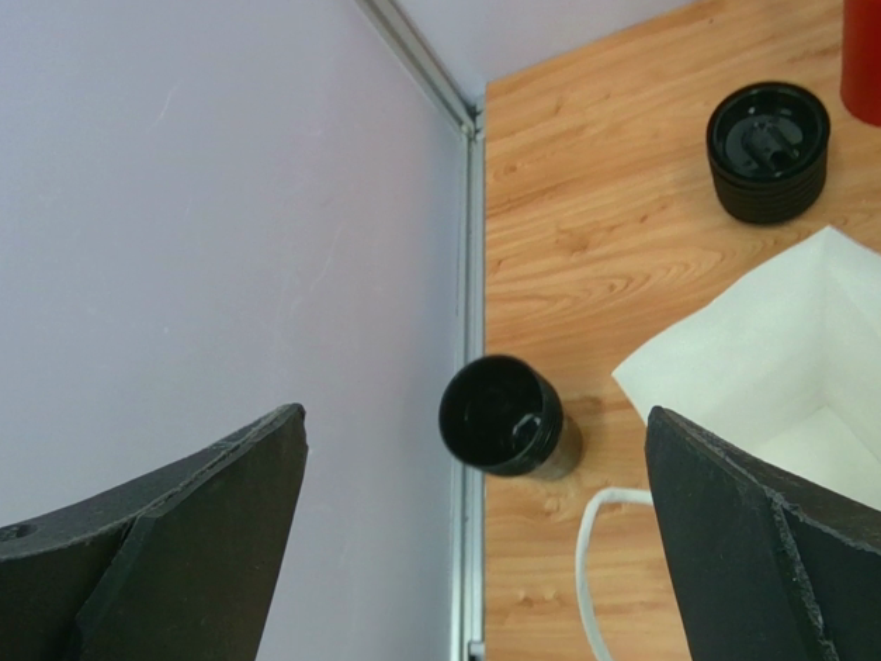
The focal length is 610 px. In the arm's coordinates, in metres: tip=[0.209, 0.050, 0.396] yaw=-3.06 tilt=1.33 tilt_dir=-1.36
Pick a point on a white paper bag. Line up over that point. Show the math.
White paper bag: pixel (840, 366)
Spot straight below the gripper: (718, 553)
Gap right in the image: about 0.100 m
Gap up in the image: about 0.086 m
Image right, in the arm's axes = (cos(yaw), sin(yaw)) = (cos(-3.06), sin(-3.06)) = (-0.997, -0.082)
Image up, in the arm's axes = (-sin(yaw), cos(yaw)) = (0.082, -0.997)
Move = gap right * image right + gap up * image up = 0.100 * (-0.997, -0.082) + 0.086 * (0.082, -0.997) = (-0.093, -0.094) m
Target = tip + move = (0.209, 0.050) + (-0.093, -0.094) = (0.116, -0.044) m
Length of the move = sqrt((-0.093)^2 + (-0.094)^2) = 0.132 m
Already lined up (within 0.02 m)? 0.132 >= 0.02, so no
